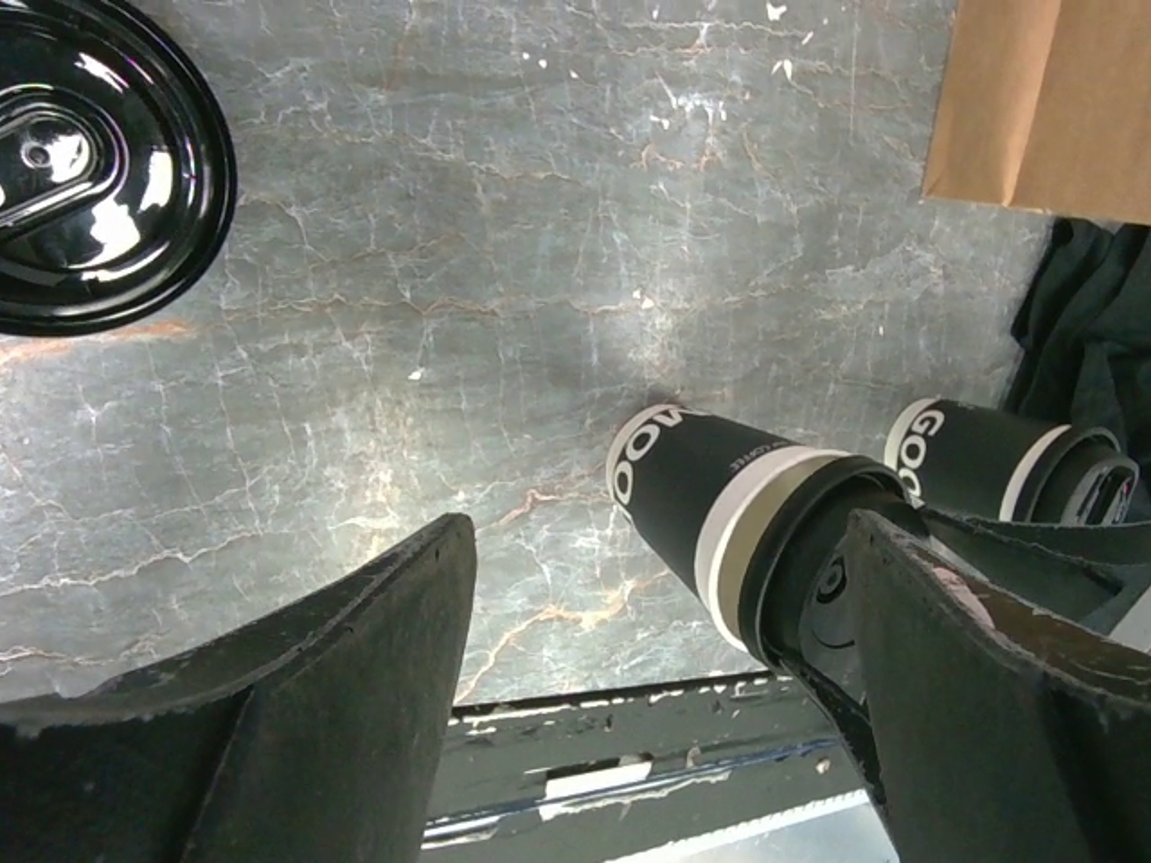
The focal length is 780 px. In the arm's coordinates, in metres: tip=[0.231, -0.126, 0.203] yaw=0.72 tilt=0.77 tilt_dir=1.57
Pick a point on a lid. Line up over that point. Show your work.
Lid: pixel (63, 178)
Spot straight below the gripper: (390, 345)
Error right in the image ≈ -0.089 m
Error up in the image ≈ 0.064 m
Image right, in the arm's axes = (cos(yaw), sin(yaw)) = (cos(0.72), sin(0.72)) = (0.752, 0.659)
Image up, in the arm's axes = (-sin(yaw), cos(yaw)) = (-0.659, 0.752)
Move = error right · image right + error up · image up = -0.089 · (0.752, 0.659) + 0.064 · (-0.659, 0.752) = (-0.109, -0.011) m
Target = tip + move = (0.231, -0.126) + (-0.109, -0.011) = (0.122, -0.137) m
Distance to move = √((-0.109)² + (-0.011)²) = 0.110 m
Lined up to begin with (within 0.02 m)? 0.110 ≥ 0.02, so no
